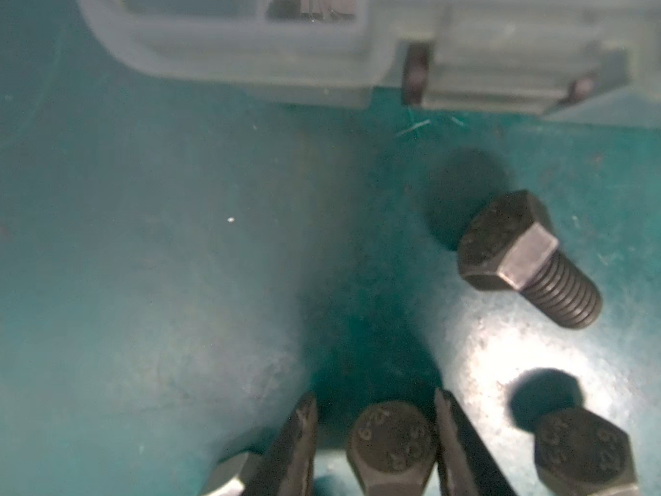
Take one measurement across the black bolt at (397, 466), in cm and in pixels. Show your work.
Actual size ~ 2.2 cm
Opposite edges: (350, 466), (433, 466)
Apparent size = 433 - 350 = 83 px
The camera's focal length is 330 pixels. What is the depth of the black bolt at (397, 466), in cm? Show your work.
Distance from the camera = focal length * actual size / apparent size = 330 * 2.2 / 83 = 8.7 cm
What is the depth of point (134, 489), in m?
0.10
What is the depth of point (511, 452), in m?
0.10
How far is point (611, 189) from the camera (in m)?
0.09
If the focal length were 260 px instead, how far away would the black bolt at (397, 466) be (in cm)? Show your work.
Distance from the camera = focal length * actual size / apparent size = 260 * 2.2 / 83 = 6.9 cm
